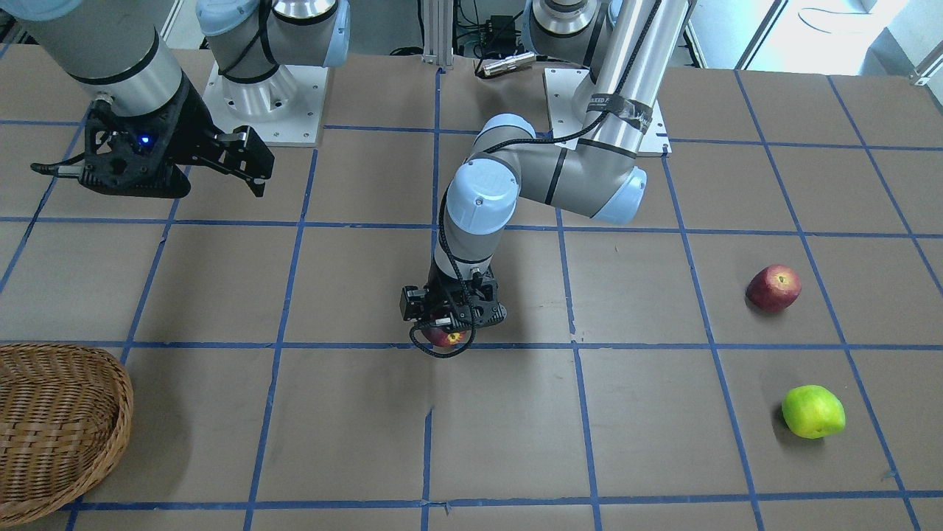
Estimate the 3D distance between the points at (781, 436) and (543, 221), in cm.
52.9
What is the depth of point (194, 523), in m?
0.704
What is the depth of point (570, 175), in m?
0.626
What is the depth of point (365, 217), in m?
0.978
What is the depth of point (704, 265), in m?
0.949
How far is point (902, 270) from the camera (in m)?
0.974
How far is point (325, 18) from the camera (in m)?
0.892
